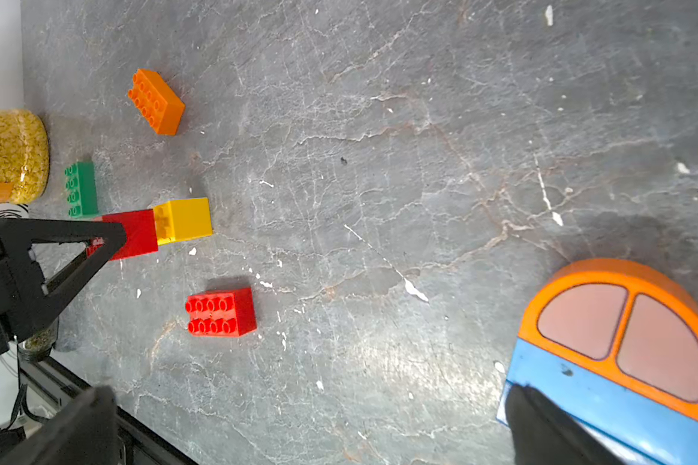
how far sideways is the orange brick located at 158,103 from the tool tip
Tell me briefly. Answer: Looks like 144 mm left.
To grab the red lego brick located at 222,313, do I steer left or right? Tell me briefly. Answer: Left.
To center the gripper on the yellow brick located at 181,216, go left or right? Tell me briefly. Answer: Looks like left.
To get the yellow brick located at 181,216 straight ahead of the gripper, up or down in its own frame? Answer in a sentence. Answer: Shift down.
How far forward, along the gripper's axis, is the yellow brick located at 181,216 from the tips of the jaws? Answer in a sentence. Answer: It's 226 mm.
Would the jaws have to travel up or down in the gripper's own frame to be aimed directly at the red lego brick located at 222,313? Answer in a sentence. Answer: It's down in the gripper's frame.
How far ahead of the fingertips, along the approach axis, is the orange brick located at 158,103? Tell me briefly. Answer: Roughly 294 mm ahead of the tips.
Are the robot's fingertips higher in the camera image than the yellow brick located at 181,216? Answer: No.
